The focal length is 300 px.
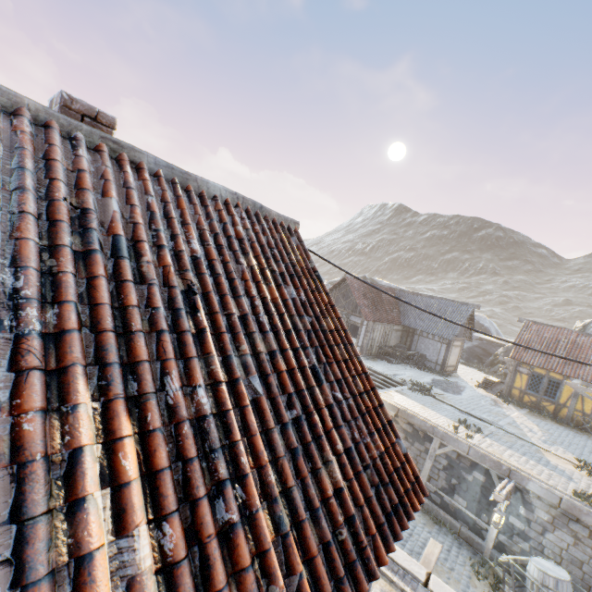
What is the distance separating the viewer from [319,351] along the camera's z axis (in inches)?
139

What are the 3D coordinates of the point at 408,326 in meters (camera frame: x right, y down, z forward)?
(9.73, 2.68, 25.62)

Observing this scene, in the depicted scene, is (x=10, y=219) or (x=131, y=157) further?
(x=131, y=157)

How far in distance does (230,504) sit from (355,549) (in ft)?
4.25

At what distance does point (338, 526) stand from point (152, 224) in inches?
119

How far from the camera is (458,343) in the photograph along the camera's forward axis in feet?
81.5

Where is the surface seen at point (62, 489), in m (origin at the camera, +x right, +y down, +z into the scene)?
(-1.10, 0.91, 1.39)

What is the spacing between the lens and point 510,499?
32.5 ft

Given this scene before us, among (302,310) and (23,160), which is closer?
(23,160)

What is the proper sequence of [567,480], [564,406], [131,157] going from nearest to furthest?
[131,157] < [567,480] < [564,406]

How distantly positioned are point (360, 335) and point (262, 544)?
22681 millimetres

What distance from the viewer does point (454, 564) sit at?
10.2m

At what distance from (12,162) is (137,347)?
1603 millimetres

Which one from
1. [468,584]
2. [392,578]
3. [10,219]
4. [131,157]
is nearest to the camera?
[10,219]

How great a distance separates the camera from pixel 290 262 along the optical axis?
4.35m

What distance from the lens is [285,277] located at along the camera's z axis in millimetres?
3930

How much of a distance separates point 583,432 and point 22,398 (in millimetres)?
25573

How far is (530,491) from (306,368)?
41.9 ft

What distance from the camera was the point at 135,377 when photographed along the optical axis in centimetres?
189

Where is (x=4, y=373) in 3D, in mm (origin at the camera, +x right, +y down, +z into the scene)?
(-1446, 383, 1467)

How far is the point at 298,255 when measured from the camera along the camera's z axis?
4.57 metres

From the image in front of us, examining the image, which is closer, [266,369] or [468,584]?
[266,369]

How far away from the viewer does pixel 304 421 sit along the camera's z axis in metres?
2.79
